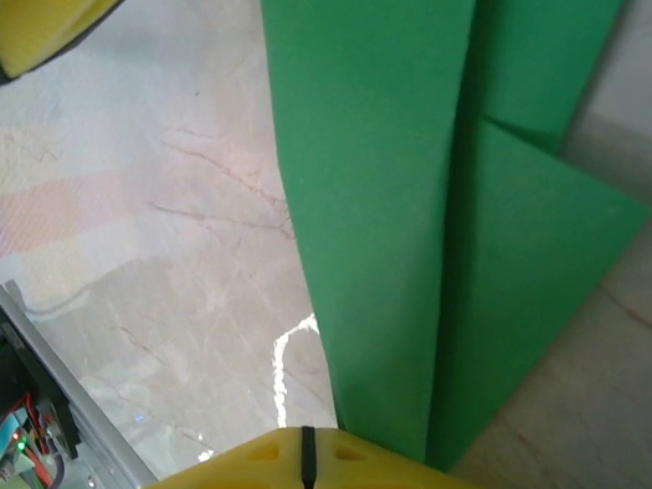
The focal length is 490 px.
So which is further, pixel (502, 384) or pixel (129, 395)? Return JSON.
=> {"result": "pixel (129, 395)"}
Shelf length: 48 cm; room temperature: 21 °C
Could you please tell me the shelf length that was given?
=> 48 cm
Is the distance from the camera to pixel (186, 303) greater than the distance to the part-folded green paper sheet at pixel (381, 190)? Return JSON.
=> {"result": true}
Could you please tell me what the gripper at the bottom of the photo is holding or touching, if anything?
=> It seems to be touching or holding the lower end of the folded green item, though the exact contact is hard to see.
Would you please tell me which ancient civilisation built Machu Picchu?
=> Machu Picchu was built by the Inca civilisation in the 15th century.
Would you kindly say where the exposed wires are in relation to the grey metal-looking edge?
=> The wires are next to the grey edge, on its left side, in the lower left of the photo.
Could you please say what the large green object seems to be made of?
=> It seems to be made of paper or thin card.
